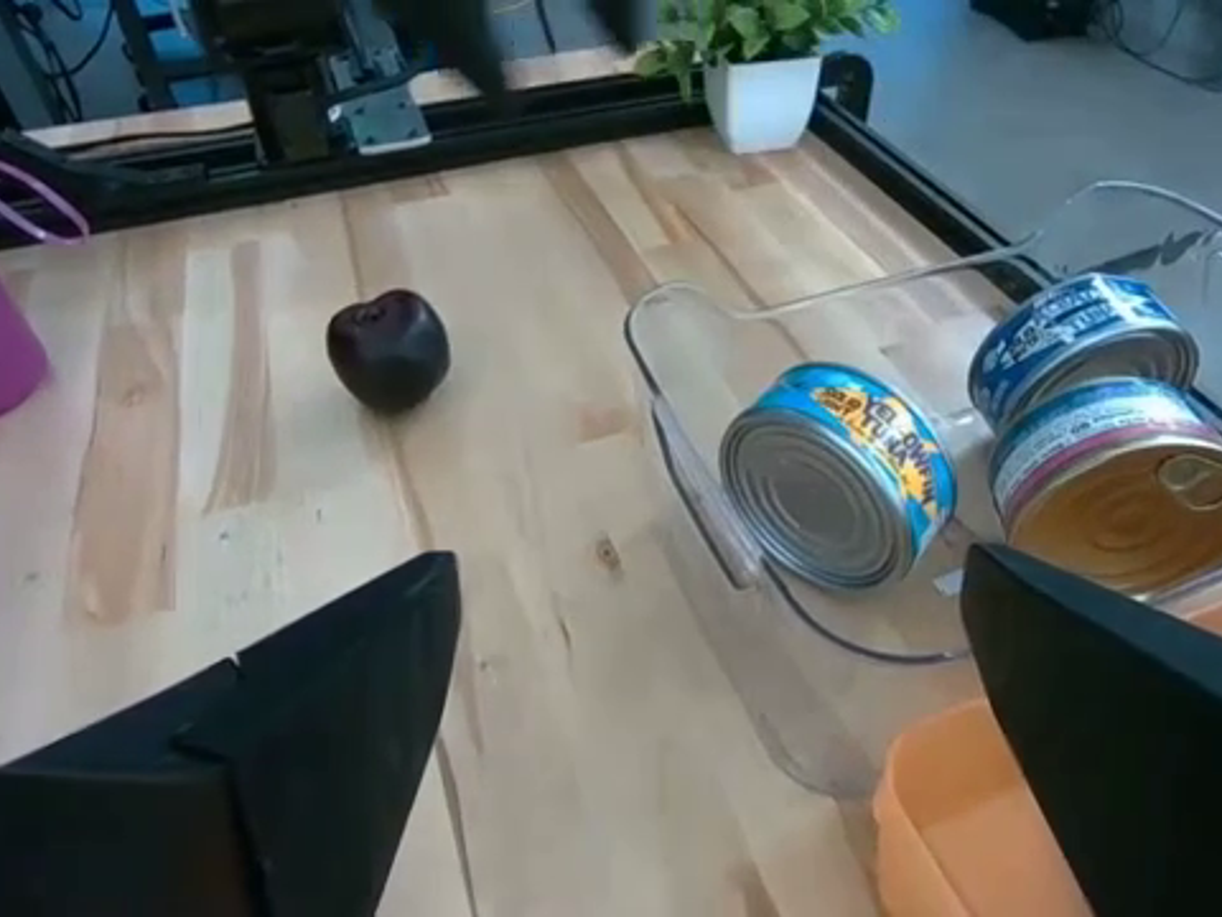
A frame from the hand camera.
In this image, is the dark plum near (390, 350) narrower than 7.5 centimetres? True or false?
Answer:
True.
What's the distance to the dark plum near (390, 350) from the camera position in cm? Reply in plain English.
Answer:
The camera is separated from the dark plum near (390, 350) by 38.1 centimetres.
